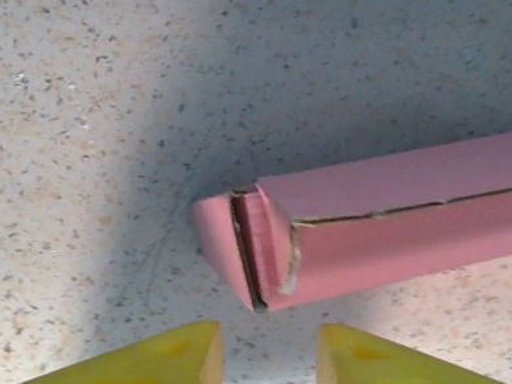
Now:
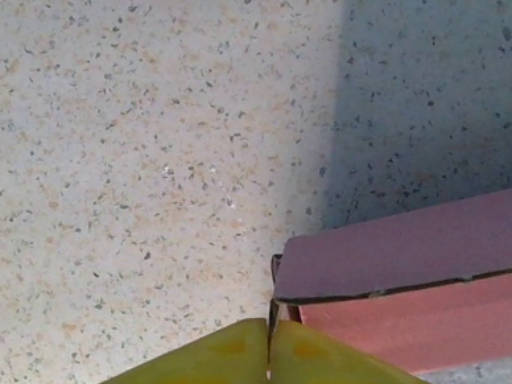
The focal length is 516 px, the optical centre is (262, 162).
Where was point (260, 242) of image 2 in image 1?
[107, 167]
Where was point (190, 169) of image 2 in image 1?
[47, 81]
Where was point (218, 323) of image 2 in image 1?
[47, 248]
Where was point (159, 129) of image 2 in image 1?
[20, 34]
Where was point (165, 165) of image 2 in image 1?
[20, 72]
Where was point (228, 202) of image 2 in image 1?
[82, 122]
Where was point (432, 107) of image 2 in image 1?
[286, 70]
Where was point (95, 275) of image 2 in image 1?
out of view
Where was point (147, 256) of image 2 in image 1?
out of view
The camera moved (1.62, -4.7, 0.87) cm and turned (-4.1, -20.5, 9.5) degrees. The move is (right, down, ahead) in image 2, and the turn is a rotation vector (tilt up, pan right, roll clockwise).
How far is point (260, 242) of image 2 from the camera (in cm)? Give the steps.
Match in image 1: (107, 167)
Lens distortion: small
Without the rotation = (107, 167) rotated by (4.1, 20.5, -9.5) degrees = (295, 140)
Parallax in y = 140 − 242 = -102 px
Pixels from centre = 140 − 162 = -22 px
Depth = (focal length × move down − pixels from centre × move ahead) / parallax = (516 × (-4.7) − (-22) × 0.87) / (-102) = (-2425.2 − (-19.14)) / (-102) = -2406.06 / (-102) = 23.6 cm
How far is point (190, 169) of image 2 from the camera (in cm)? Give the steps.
Match in image 1: (47, 81)
Lens distortion: small
Without the rotation = (47, 81) rotated by (4.1, 20.5, -9.5) degrees = (229, 70)
Parallax in y = 70 − 169 = -99 px
Pixels from centre = 70 − 162 = -92 px
Depth = (focal length × move down − pixels from centre × move ahead) / parallax = (516 × (-4.7) − (-92) × 0.87) / (-99) = (-2425.2 − (-80.04)) / (-99) = -2345.16 / (-99) = 23.7 cm
